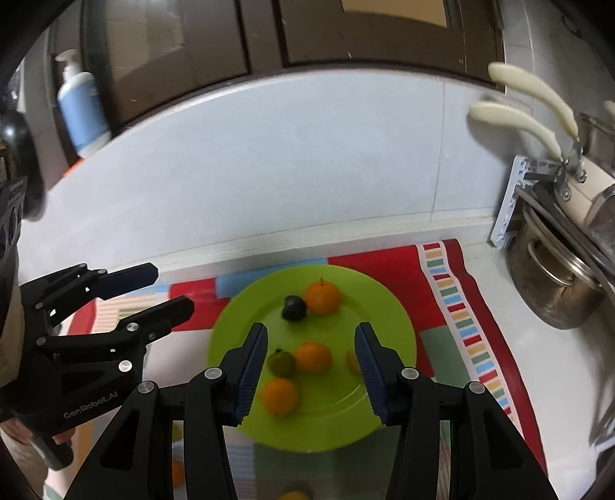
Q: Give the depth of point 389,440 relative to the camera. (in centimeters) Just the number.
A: 16.2
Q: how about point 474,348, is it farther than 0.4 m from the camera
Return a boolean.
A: False
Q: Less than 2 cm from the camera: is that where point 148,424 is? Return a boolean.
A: False
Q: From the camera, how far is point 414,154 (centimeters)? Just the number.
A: 24.2
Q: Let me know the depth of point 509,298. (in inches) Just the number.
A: 9.6
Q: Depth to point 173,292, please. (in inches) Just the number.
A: 12.3
